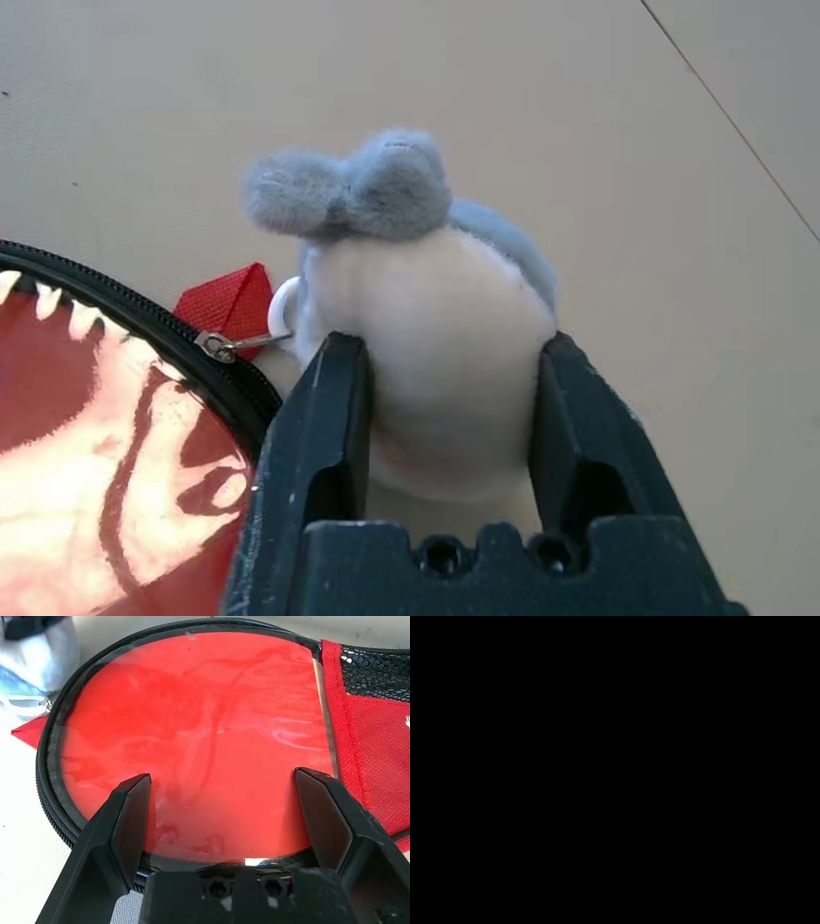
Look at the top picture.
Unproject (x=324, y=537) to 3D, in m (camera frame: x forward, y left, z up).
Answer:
(0.062, 0.010, -0.028)

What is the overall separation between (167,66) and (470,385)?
0.534ft

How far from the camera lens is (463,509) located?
16.2 cm

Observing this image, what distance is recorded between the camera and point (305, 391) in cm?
9.6

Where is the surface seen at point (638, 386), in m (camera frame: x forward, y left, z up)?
(0.204, -0.096, -0.032)

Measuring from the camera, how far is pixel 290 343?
157 millimetres

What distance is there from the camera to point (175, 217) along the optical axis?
6.44 inches

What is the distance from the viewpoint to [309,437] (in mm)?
87

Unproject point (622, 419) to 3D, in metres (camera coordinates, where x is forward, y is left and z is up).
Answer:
(0.091, -0.040, -0.020)

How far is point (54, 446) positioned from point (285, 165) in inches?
3.80

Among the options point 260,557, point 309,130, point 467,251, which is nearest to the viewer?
point 260,557

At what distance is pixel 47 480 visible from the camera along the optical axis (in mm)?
124

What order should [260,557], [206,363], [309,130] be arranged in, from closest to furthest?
[260,557], [206,363], [309,130]

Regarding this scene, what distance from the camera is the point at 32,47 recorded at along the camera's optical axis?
166 millimetres

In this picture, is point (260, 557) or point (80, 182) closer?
point (260, 557)

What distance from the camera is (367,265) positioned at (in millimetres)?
102

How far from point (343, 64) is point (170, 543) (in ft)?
0.605

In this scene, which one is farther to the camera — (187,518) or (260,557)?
(187,518)

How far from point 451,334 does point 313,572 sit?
0.053 meters

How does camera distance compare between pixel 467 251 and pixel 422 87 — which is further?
pixel 422 87

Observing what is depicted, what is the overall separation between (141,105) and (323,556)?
17.1cm

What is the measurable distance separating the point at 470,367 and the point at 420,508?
0.074 m

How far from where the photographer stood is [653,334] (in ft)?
0.712
